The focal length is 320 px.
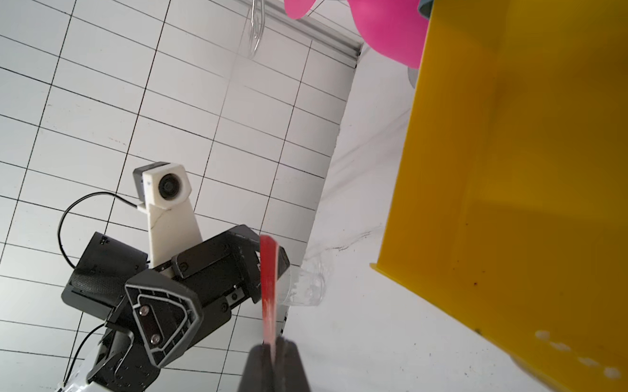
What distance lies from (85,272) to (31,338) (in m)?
0.52

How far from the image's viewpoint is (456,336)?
383 millimetres

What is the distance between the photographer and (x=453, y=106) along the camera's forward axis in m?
0.22

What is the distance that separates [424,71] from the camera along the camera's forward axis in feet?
0.68

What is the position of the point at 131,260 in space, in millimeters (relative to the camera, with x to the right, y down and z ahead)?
(-186, 61, 305)

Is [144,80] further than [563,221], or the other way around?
[144,80]

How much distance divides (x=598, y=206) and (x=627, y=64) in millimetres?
63

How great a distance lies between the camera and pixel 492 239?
0.689 ft

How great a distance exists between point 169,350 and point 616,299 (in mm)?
256

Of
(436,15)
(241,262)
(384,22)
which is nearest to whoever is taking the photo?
(436,15)

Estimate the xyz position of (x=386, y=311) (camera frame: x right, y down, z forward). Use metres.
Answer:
(0.100, 0.154, 0.485)

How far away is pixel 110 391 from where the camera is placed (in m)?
0.33

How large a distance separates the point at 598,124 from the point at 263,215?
2.177ft

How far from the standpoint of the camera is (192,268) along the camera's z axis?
26.6 centimetres

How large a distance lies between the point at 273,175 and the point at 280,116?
137mm

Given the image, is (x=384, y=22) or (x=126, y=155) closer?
(x=384, y=22)

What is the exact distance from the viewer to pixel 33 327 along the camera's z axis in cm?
59.3

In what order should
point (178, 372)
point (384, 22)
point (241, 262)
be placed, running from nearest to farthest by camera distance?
point (241, 262) → point (384, 22) → point (178, 372)

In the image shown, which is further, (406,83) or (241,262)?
(406,83)

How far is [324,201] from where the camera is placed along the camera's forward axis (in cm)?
73.9

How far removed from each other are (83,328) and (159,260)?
555 millimetres

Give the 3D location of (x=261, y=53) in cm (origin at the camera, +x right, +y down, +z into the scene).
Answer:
(-12.9, -32.1, 74.2)

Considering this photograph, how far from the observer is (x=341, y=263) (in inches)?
24.36
